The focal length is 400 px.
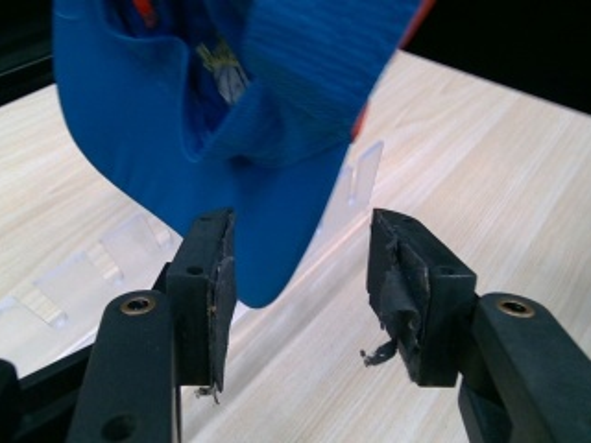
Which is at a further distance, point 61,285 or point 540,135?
point 540,135

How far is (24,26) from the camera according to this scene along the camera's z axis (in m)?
1.016

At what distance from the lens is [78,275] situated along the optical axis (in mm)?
214

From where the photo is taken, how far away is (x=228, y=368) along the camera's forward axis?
23.9 centimetres

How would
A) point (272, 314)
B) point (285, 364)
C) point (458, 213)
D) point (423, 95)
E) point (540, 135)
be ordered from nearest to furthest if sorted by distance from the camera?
point (285, 364) < point (272, 314) < point (458, 213) < point (540, 135) < point (423, 95)

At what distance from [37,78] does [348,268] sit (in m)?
1.035

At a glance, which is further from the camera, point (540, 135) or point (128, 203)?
point (540, 135)

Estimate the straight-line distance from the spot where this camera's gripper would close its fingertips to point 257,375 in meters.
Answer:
0.152

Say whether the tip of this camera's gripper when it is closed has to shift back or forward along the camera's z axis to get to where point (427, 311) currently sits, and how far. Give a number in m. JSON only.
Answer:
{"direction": "back", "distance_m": 0.036}

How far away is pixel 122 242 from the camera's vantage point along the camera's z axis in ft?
0.750

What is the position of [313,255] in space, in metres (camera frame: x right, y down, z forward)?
(0.012, 0.025, 0.296)

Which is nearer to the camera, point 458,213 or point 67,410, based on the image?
point 67,410

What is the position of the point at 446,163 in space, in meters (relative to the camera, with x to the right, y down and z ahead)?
(0.135, -0.052, 0.370)

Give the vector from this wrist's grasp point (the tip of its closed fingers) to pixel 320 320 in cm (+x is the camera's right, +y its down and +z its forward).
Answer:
(1.4, 5.7, 14.9)

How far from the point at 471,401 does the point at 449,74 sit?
1.561ft

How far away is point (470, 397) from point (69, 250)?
0.984 feet

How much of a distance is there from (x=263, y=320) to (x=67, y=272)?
4.75 inches

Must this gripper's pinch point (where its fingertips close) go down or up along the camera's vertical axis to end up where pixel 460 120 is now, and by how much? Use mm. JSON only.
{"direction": "up", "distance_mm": 109}

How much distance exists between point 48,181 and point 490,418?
37.8cm

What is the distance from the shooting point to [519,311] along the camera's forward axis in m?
0.073

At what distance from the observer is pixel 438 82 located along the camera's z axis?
46.6 cm

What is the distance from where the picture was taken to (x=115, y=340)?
0.060m

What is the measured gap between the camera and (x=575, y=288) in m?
0.286

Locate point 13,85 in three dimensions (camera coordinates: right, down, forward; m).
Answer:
(-0.689, -0.333, 0.931)

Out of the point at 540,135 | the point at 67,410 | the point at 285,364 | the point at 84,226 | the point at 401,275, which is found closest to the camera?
the point at 67,410

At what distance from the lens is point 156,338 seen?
0.061 m
